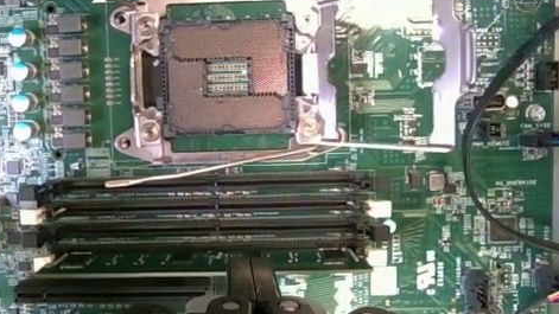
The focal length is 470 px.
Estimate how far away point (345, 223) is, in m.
0.207
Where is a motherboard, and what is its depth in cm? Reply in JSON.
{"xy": [405, 76], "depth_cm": 20.7}
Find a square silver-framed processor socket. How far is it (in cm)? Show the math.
Location: (227, 76)
Edge pixels: (130, 79), (320, 72)
Size in the image = sqrt((320 - 130)**2 + (79 - 72)**2) = 190 px
Real size ~ 8.2 cm
Depth = focal length * real size / size in the image = 470 * 8.2 / 190 = 20.3 cm
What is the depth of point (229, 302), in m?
0.113
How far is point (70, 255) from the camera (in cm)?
21.0
